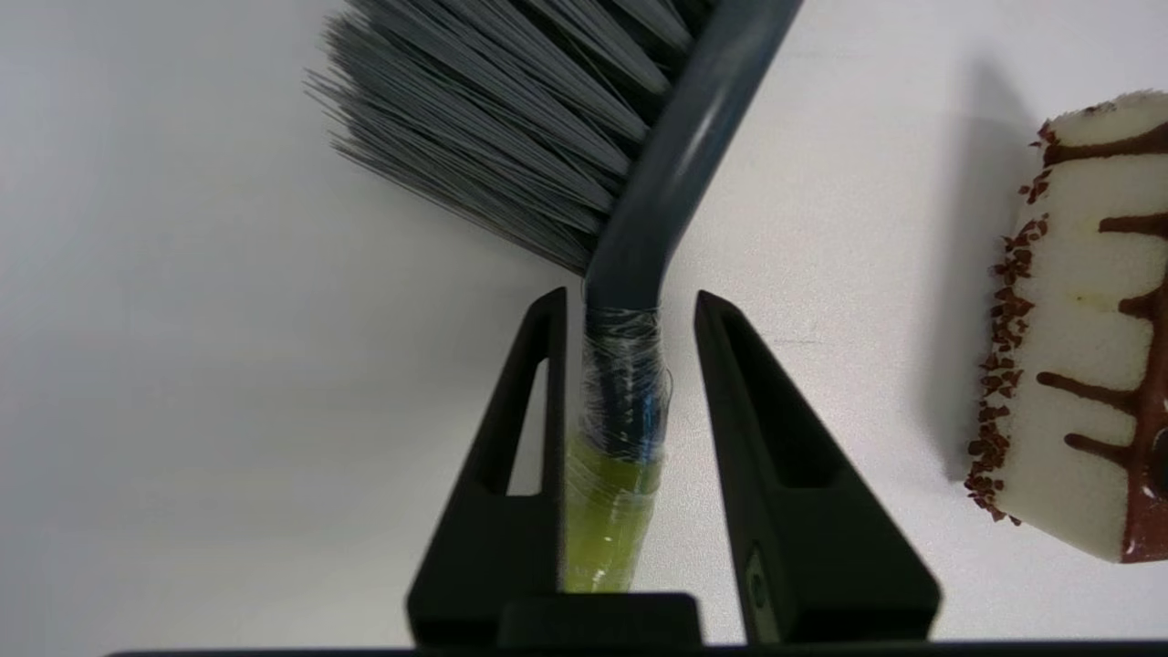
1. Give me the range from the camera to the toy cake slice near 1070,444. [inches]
Approx. 5 inches.
